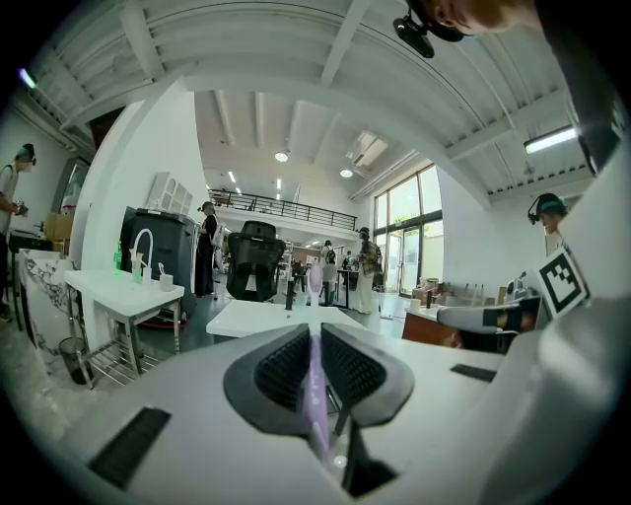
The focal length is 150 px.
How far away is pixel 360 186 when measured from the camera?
675.9 centimetres

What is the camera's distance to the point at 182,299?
42.06 inches

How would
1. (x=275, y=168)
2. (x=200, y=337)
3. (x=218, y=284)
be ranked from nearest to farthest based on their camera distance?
(x=200, y=337) → (x=218, y=284) → (x=275, y=168)

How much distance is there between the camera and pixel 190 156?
2.13m

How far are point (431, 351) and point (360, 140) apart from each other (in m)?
5.83

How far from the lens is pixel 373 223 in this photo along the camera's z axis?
252.31 inches

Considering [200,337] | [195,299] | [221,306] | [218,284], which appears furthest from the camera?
[218,284]

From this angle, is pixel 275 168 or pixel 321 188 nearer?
pixel 275 168

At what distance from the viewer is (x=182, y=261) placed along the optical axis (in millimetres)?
1093

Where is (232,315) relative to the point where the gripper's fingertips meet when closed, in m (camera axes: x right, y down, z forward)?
(-0.400, 0.250, 0.514)

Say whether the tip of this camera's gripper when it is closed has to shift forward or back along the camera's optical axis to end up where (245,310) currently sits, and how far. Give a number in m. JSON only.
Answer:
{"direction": "forward", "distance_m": 0.618}

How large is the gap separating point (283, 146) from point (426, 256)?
22.819 ft

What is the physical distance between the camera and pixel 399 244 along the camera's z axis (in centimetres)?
509.3

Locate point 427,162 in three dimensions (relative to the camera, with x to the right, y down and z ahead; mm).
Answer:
(3554, -2823, 3598)

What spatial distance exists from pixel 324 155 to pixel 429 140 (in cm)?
530.2

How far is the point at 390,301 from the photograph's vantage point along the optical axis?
3.80 meters

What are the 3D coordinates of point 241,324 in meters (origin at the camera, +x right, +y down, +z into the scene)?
(-0.311, 0.312, 0.555)

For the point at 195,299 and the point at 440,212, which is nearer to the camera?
the point at 195,299

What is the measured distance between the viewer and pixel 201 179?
284.4cm

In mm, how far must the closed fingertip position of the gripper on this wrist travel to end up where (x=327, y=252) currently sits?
4433

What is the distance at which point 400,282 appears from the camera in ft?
15.83

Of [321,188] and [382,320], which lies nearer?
[382,320]

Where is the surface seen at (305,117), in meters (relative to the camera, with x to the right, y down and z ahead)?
(-0.327, -4.655, 4.126)

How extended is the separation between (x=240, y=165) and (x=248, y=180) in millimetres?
805

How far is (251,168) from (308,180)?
2.59m

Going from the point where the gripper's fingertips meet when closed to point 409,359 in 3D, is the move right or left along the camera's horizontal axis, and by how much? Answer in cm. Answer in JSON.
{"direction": "right", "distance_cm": 3.5}

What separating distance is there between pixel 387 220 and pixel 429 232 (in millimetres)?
2023
